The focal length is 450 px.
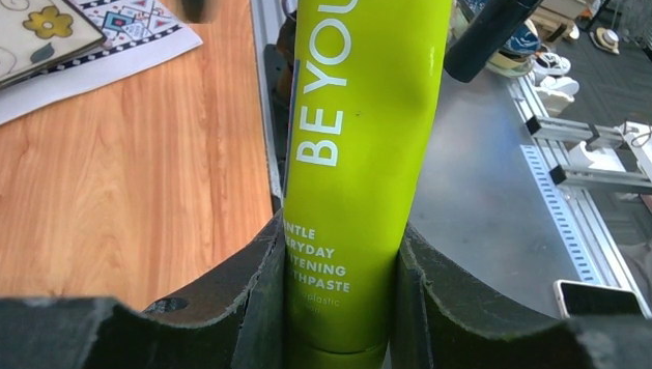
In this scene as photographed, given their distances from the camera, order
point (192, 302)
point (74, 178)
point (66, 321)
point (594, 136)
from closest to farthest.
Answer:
point (66, 321)
point (192, 302)
point (74, 178)
point (594, 136)

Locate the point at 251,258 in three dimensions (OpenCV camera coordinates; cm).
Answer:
(-1.6, 1.6, 9.9)

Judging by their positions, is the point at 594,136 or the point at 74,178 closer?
the point at 74,178

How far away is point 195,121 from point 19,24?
0.22m

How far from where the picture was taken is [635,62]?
342.5cm

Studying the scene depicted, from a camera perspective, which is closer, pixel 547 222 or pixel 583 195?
pixel 547 222

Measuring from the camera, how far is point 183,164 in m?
0.51

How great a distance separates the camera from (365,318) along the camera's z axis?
10.9 centimetres

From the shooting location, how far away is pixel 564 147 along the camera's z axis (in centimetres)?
83.4

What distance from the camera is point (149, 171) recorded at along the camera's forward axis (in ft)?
1.61

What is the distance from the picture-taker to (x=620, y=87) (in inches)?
120.48

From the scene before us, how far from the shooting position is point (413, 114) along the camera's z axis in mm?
95

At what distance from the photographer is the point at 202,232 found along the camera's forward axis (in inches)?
18.84

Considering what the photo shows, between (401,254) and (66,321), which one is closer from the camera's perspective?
(66,321)

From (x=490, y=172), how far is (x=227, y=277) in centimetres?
68.3

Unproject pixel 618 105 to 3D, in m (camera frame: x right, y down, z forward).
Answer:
(1.971, -0.534, 2.898)

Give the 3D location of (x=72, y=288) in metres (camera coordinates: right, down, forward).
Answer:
(-0.224, 0.091, 0.406)

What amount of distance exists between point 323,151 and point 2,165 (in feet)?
1.50

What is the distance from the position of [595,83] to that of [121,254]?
3302mm

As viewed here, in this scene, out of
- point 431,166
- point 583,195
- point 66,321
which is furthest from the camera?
point 583,195

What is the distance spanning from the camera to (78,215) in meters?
0.44

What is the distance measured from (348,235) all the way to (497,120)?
0.77 metres

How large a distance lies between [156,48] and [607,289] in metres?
0.73
